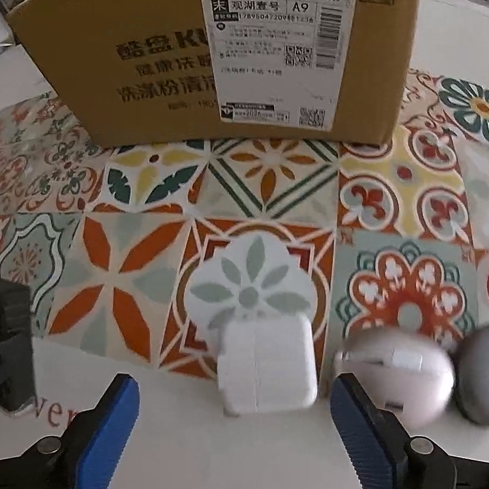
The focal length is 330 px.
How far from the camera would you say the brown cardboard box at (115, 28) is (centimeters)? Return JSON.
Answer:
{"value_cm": 13.6}
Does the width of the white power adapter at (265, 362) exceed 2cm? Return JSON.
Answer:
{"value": true}
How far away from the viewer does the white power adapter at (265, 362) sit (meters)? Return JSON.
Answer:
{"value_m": 0.146}
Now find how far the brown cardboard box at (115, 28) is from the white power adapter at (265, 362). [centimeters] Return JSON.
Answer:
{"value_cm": 19.8}
